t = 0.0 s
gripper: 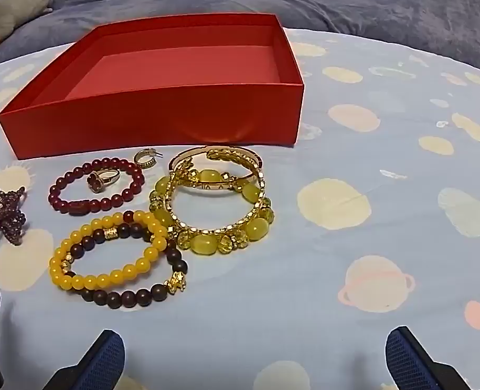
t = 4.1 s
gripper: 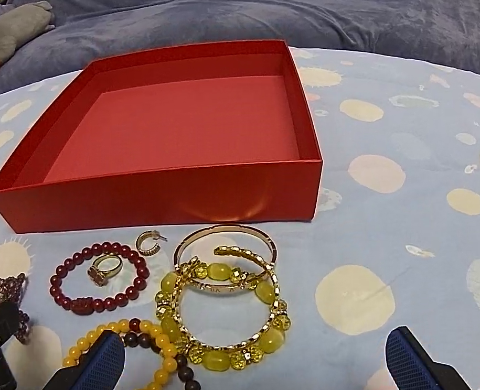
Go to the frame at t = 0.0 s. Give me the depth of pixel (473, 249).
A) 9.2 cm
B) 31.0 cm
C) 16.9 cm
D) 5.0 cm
C) 16.9 cm
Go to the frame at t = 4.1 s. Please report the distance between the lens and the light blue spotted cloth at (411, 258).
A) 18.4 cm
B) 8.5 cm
A) 18.4 cm
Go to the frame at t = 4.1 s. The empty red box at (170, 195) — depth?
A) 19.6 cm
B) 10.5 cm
A) 19.6 cm
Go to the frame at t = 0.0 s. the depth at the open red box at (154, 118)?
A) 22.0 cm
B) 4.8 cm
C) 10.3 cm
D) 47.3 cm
A) 22.0 cm
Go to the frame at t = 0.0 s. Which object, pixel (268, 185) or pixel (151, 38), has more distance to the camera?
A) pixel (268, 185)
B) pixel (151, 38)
B) pixel (151, 38)
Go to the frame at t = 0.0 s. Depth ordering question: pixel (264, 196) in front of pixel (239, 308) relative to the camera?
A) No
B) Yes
A) No
